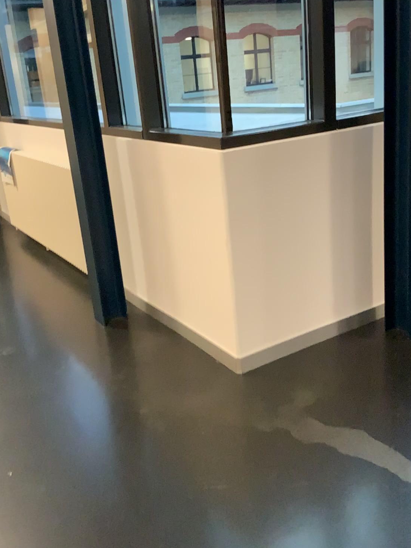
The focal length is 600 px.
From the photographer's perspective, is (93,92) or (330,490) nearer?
(330,490)

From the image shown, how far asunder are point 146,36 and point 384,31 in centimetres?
117

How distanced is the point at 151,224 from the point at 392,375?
1.48 m

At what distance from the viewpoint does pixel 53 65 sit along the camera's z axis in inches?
121

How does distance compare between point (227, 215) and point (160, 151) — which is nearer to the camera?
point (227, 215)

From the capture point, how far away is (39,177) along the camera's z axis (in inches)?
166

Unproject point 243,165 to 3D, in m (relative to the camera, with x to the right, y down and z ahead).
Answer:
(0.17, -0.47, 2.57)

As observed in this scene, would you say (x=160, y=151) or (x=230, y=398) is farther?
(x=160, y=151)

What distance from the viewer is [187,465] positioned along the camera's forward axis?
2250mm

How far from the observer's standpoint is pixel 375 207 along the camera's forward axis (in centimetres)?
300

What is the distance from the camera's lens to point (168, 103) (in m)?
3.63

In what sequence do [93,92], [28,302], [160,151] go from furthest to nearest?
1. [28,302]
2. [93,92]
3. [160,151]

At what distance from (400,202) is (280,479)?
4.82ft

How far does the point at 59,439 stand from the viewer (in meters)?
2.49

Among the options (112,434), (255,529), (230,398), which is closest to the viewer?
(255,529)

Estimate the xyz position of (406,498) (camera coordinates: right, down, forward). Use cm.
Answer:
(66, 73, 196)

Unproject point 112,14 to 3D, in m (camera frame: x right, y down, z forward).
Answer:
(-0.52, -1.46, 3.30)

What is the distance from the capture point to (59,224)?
13.9 ft

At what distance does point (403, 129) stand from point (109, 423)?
1866mm

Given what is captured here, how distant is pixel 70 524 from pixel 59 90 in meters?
2.12

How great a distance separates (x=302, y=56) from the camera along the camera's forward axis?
8.86 ft

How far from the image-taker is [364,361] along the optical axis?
9.35ft

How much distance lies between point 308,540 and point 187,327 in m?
1.53
